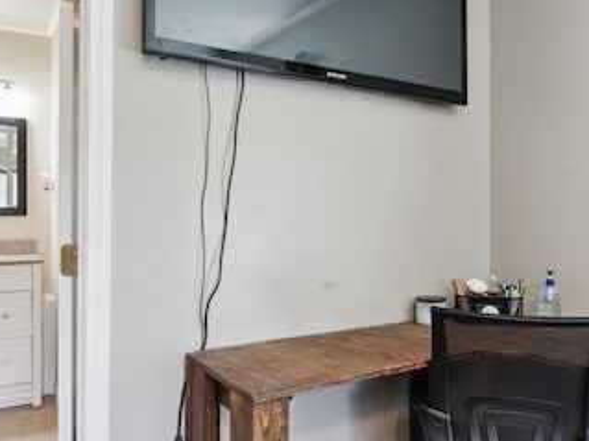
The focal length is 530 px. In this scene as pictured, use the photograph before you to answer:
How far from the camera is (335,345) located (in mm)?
1662

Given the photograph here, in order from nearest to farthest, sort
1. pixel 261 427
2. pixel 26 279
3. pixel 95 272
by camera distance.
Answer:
pixel 261 427, pixel 95 272, pixel 26 279

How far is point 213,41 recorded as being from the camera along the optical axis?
154cm

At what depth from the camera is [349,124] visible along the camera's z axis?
1871mm

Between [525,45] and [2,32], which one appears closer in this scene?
[525,45]

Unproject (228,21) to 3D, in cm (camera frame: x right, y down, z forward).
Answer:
(-19, -59, 156)

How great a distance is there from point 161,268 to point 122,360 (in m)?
0.27

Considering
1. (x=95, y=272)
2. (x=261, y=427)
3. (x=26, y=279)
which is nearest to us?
(x=261, y=427)

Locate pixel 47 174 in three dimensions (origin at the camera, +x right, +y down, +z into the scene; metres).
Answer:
(-1.76, -0.34, 3.91)

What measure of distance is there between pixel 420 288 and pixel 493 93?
34.6 inches

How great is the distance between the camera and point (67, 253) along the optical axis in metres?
1.50

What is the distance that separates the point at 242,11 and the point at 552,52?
1.18 meters

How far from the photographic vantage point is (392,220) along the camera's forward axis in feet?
6.51

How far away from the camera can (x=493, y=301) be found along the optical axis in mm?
1862

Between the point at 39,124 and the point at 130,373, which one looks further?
the point at 39,124

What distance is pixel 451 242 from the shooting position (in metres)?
2.12

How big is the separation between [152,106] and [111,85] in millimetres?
123

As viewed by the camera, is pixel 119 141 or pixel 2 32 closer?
pixel 119 141

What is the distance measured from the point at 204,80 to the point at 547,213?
1340mm

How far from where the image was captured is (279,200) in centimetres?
174

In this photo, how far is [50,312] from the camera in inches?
145

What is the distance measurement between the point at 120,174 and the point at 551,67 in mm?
1575

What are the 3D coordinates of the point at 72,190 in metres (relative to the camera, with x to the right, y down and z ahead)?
(-0.61, -0.08, 1.52)
